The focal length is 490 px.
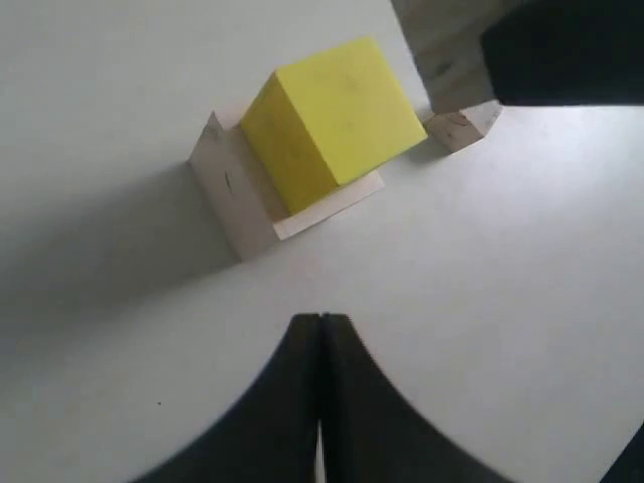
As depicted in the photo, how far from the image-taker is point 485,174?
45.0 cm

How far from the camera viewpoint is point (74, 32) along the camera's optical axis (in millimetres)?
329

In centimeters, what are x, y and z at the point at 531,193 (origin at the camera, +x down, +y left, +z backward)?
(-2.3, -19.8, -46.8)

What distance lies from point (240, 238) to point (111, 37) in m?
0.16

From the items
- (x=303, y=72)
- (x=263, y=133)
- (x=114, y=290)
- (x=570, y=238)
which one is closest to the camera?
(x=303, y=72)

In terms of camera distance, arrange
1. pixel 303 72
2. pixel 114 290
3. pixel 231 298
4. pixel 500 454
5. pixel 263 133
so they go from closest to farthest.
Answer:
pixel 303 72
pixel 263 133
pixel 114 290
pixel 231 298
pixel 500 454

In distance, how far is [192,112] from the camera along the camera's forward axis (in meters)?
0.35

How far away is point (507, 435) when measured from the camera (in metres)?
0.39

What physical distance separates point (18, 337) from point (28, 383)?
2.6 cm

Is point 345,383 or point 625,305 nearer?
point 345,383

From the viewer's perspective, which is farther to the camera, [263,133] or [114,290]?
[114,290]

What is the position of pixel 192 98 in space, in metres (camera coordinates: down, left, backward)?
(-0.085, 0.090, -0.352)

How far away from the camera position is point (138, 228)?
0.32m

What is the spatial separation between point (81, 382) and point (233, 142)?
16.1 centimetres

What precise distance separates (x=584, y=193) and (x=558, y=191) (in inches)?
1.33

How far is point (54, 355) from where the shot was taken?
0.28 meters

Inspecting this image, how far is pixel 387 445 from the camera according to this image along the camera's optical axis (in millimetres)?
67

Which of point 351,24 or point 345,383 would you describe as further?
point 351,24

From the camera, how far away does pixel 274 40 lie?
0.39 metres

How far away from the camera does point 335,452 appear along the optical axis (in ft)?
0.25

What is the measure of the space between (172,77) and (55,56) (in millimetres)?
72

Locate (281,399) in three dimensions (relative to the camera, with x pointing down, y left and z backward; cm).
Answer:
(2.9, 0.6, -7.8)
